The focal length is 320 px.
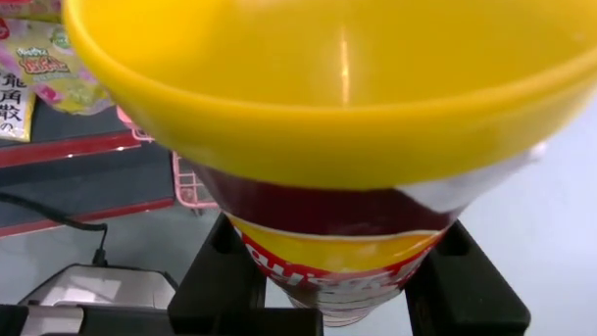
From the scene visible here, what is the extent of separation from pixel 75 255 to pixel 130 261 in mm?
169

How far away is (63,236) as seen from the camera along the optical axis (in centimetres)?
105.2

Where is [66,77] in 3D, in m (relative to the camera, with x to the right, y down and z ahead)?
(-0.443, -0.172, 0.615)

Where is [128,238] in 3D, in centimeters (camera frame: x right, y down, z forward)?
(-57.6, 24.1, 109.2)

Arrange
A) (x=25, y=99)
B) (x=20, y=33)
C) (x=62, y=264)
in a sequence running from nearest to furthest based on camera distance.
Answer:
(x=20, y=33) < (x=25, y=99) < (x=62, y=264)

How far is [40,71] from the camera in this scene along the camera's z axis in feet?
1.969

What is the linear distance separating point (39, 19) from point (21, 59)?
0.097 metres

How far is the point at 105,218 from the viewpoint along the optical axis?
3.561 feet

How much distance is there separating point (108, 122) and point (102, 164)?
1.396 ft

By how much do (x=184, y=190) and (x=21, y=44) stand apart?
602 mm

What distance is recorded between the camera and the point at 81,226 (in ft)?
3.434

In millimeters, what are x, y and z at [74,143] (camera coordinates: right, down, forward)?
(-486, -53, 697)

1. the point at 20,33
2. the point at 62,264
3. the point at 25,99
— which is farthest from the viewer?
the point at 62,264

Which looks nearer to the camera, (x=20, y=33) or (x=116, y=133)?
(x=20, y=33)

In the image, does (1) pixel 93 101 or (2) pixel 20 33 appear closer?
(2) pixel 20 33

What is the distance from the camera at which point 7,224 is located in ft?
3.172

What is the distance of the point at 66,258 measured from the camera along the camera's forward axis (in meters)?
1.042

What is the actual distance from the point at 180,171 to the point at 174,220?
7.27 inches

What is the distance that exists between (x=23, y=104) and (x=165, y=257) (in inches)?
24.58

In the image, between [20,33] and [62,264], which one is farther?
[62,264]

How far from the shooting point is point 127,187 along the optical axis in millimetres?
1060

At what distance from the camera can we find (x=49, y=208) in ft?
3.280

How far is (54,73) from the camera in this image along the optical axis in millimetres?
608
